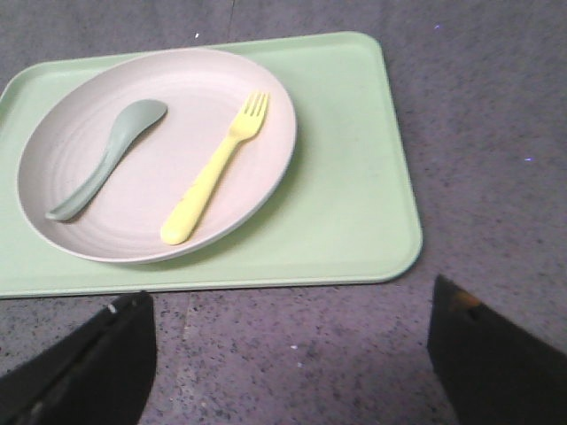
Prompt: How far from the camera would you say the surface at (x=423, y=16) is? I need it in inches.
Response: 17.7

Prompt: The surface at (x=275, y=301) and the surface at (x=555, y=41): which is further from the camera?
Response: surface at (x=555, y=41)

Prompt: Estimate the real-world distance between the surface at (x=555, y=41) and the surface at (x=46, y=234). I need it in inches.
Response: 18.1

